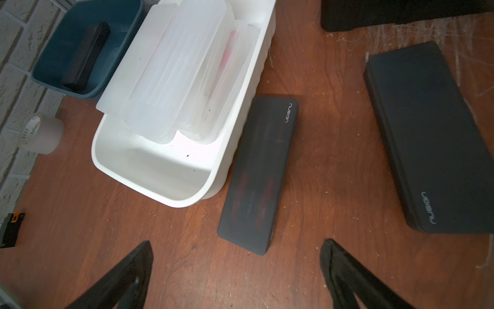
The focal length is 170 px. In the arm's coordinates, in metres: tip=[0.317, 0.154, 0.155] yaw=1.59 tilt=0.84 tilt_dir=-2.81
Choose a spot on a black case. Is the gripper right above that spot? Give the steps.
Black case: at (246, 224)
Where the gripper would land: (271, 231)
Offset right in the image ≈ -0.032 m
Offset up in the image ≈ 0.007 m
Image right, in the arm's axes = (cos(yaw), sin(yaw)) = (cos(1.59), sin(1.59)) = (-0.019, 1.000)
Image up, in the arm's axes = (-sin(yaw), cos(yaw)) = (-1.000, -0.019)
Move = offset right × image right + offset up × image up = -0.032 × (-0.019, 1.000) + 0.007 × (-1.000, -0.019) = (-0.006, -0.032) m
Goal = tip + move = (0.317, 0.154) + (-0.006, -0.032) = (0.311, 0.122) m
Length of the move = √((-0.006)² + (-0.032)²) = 0.033 m
Lined up (within 0.02 m)? 0.033 ≥ 0.02, so no
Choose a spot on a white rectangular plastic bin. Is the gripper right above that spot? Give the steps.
White rectangular plastic bin: at (177, 172)
Where the gripper would land: (271, 231)
Offset right in the image ≈ -0.159 m
Offset up in the image ≈ 0.080 m
Image right, in the arm's axes = (cos(yaw), sin(yaw)) = (cos(1.59), sin(1.59)) = (-0.019, 1.000)
Image up, in the arm's axes = (-sin(yaw), cos(yaw)) = (-1.000, -0.019)
Move = offset right × image right + offset up × image up = -0.159 × (-0.019, 1.000) + 0.080 × (-1.000, -0.019) = (-0.077, -0.161) m
Goal = tip + move = (0.317, 0.154) + (-0.077, -0.161) = (0.240, -0.007) m
Length of the move = √((-0.077)² + (-0.161)²) = 0.178 m
Lined up (within 0.02 m)? 0.178 ≥ 0.02, so no
